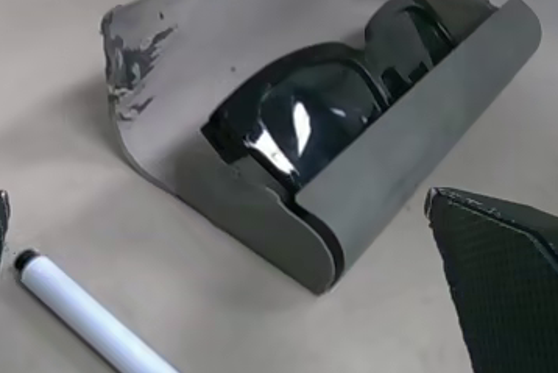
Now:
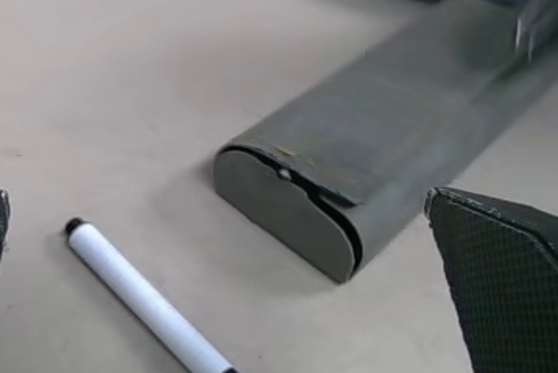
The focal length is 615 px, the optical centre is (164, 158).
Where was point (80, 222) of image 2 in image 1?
[32, 255]
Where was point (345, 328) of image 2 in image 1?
[339, 348]
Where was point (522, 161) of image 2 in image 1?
[501, 142]
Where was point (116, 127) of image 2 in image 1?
[64, 139]
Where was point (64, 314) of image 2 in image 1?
[22, 365]
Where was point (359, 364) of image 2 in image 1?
out of view
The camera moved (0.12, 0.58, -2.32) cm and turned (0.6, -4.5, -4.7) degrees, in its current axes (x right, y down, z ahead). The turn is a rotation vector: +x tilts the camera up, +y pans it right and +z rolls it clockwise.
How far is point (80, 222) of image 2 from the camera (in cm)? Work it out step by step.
Same point in image 1: (32, 255)
Lens distortion: small
With the camera's turn undone = (32, 255) rotated by (-0.6, 4.5, 4.7) degrees = (74, 251)
Parallax in y = 251 - 222 = 29 px
Pixels from centre = 251 - 158 = 93 px
Depth = (focal length * move down - pixels from centre * move ahead) / parallax = (615 * 0.58 - 93 * (-2.32)) / 29 = (356.7 - (-215.76)) / 29 = 572.46 / 29 = 19.7 cm
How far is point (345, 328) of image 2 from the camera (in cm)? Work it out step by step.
Same point in image 1: (339, 348)
Lens distortion: small
With the camera's turn undone = (339, 348) rotated by (-0.6, 4.5, 4.7) degrees = (376, 376)
Parallax in y = 376 - 328 = 48 px
Pixels from centre = 376 - 158 = 218 px
Depth = (focal length * move down - pixels from centre * move ahead) / parallax = (615 * 0.58 - 218 * (-2.32)) / 48 = (356.7 - (-505.76)) / 48 = 862.46 / 48 = 18.0 cm
